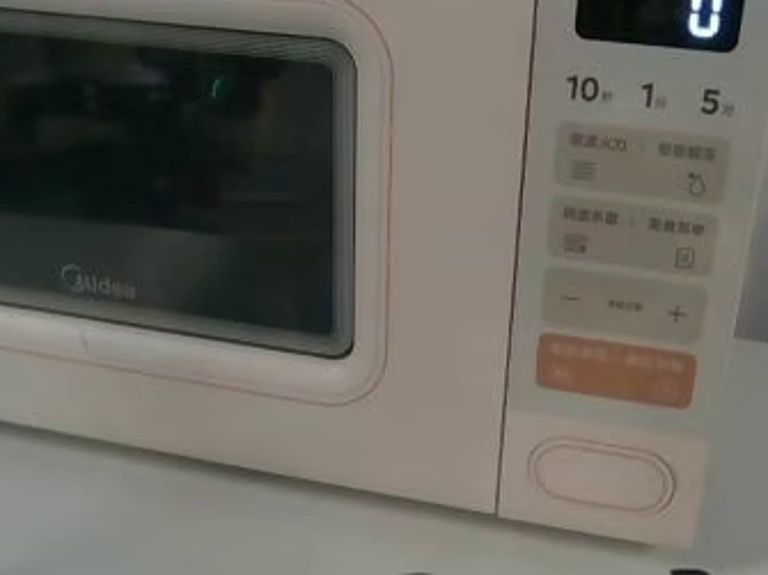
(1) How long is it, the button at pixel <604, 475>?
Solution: Around 0.056 meters long.
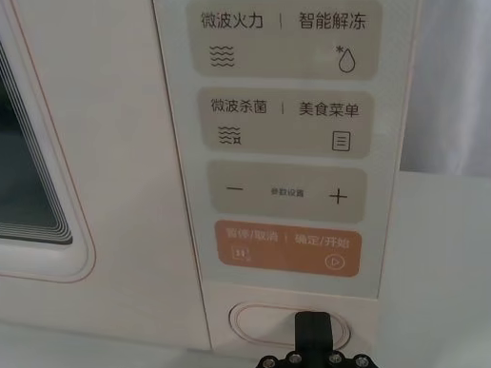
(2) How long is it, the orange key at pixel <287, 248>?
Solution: Around 0.059 meters long.
